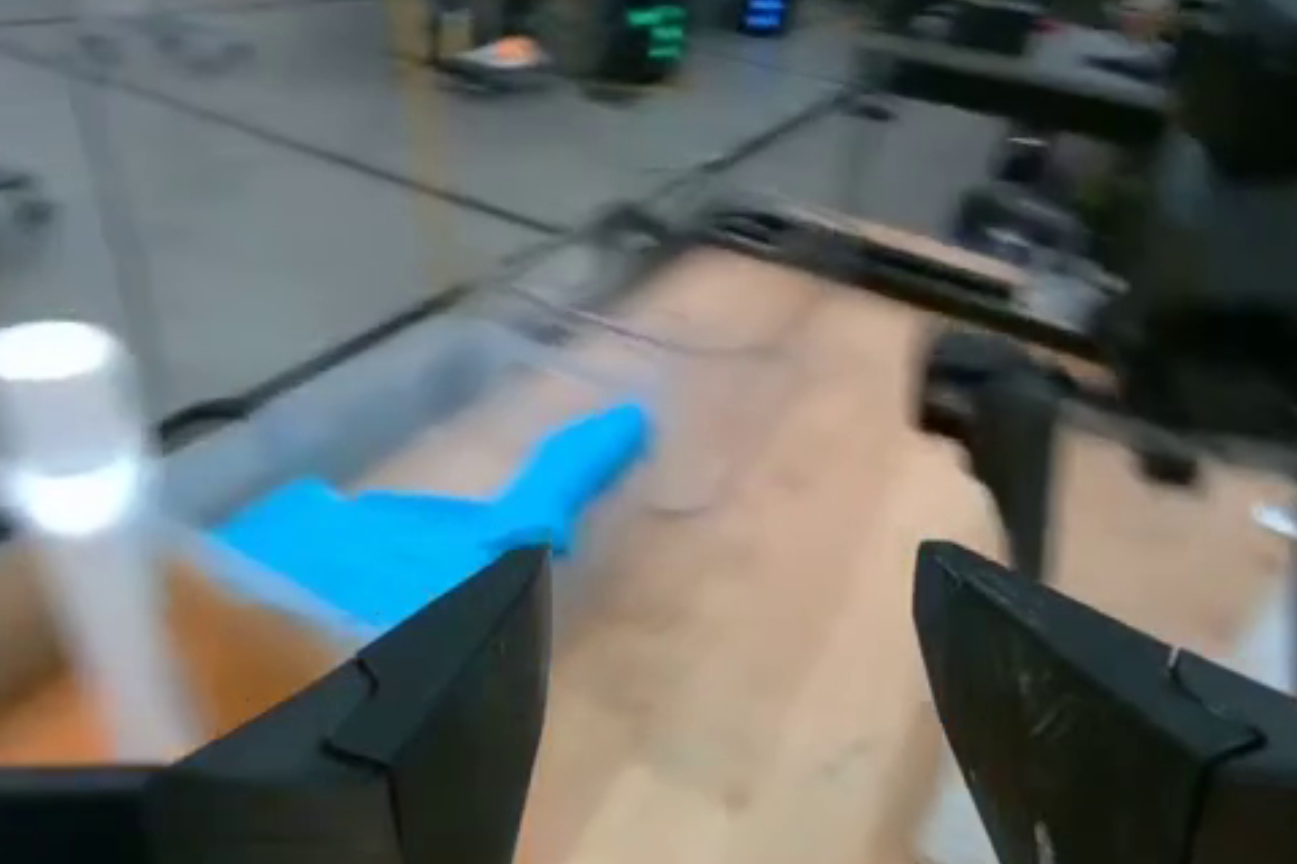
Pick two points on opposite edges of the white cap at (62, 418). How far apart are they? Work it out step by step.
Real span ≈ 3.6 cm
Endpoints: (35, 324), (78, 472)
Apparent span = √((78 − 35)² + (472 − 324)²) = 154 px
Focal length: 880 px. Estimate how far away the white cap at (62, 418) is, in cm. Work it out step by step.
Depth = focal length × real span ÷ apparent span = 880 × 3.6 ÷ 154 = 20.6 cm
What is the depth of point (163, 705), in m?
0.247
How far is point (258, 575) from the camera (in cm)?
30.1
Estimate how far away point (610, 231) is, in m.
0.761
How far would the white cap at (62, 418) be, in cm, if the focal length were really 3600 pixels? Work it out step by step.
Depth = focal length × real span ÷ apparent span = 3600 × 3.6 ÷ 154 = 84.2 cm
